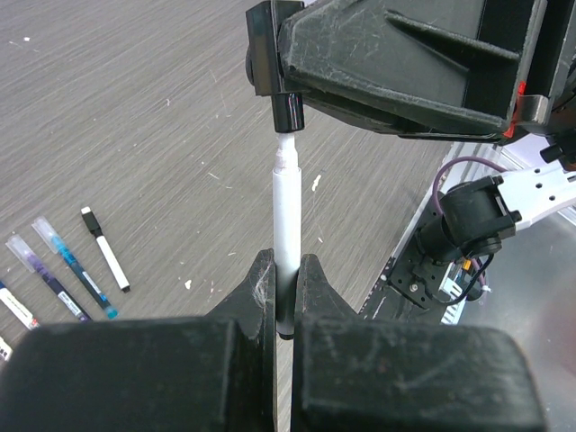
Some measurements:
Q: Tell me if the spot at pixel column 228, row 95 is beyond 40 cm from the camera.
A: Yep
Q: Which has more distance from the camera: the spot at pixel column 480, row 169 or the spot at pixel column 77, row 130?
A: The spot at pixel column 480, row 169, it's more distant.
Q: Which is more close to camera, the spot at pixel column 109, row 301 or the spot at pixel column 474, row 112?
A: The spot at pixel column 474, row 112.
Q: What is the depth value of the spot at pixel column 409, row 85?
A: Roughly 10.8 cm.
